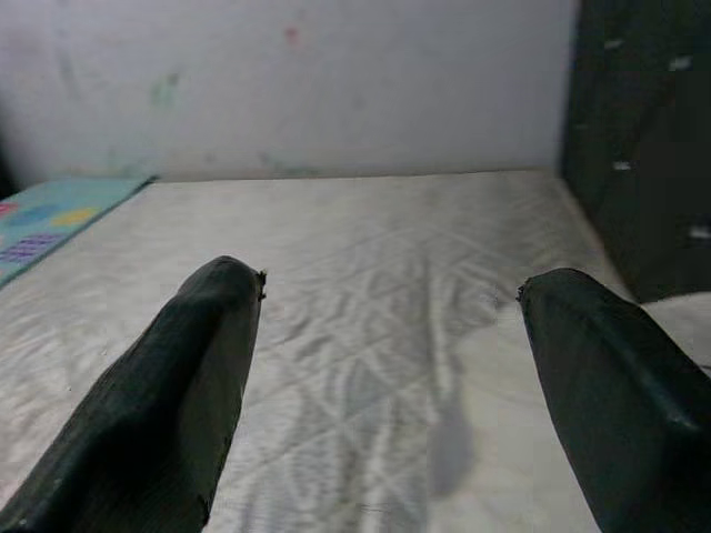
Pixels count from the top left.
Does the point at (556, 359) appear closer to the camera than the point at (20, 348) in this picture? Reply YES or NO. YES
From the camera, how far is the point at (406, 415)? around 0.602 meters
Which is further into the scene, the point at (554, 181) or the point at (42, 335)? the point at (554, 181)
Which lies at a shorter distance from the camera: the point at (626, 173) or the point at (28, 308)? the point at (626, 173)
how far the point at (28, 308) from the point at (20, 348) around 0.141 meters
